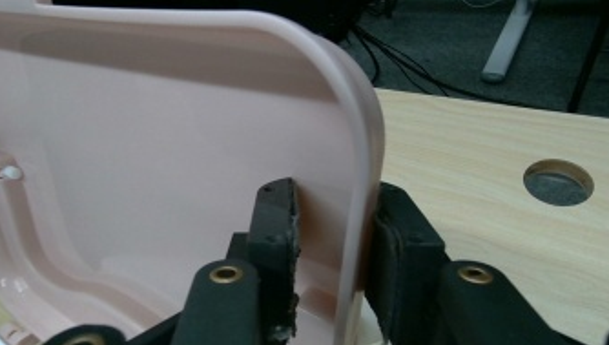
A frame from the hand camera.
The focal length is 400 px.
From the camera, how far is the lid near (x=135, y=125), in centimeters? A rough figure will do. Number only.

16

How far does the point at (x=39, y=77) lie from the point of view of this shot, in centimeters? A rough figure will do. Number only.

18

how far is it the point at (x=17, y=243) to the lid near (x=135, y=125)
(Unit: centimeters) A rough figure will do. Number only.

12

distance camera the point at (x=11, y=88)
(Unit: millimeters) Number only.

185

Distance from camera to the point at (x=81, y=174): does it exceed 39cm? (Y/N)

N.

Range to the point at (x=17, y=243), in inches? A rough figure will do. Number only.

8

